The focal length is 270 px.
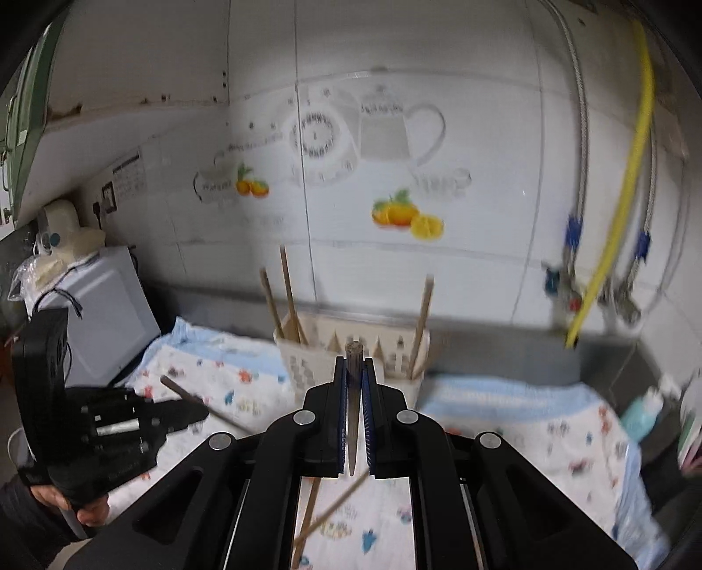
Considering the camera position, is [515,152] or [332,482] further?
[332,482]

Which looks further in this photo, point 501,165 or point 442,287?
point 442,287

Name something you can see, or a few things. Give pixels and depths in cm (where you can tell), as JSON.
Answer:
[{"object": "tiled wall", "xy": [395, 131], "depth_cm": 29.3}, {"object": "patterned cloth", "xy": [570, 438]}]

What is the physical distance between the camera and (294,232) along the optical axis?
0.409m

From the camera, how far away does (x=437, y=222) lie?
341mm

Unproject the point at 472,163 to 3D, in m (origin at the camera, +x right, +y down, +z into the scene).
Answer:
(0.154, -0.170, 0.286)

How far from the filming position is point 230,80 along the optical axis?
0.292m

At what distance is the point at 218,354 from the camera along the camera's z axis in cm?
51.3

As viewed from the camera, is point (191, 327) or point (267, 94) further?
point (191, 327)

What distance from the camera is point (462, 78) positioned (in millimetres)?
229

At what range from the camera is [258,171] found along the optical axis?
370 millimetres

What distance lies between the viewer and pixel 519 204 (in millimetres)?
291

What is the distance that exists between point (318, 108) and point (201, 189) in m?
0.263

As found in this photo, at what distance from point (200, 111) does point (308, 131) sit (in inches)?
7.63

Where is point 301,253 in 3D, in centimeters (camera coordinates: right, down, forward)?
(-7.9, -7.3, 42.6)

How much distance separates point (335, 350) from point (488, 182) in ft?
1.026

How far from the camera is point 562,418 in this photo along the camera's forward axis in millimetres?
318

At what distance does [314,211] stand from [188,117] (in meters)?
0.295
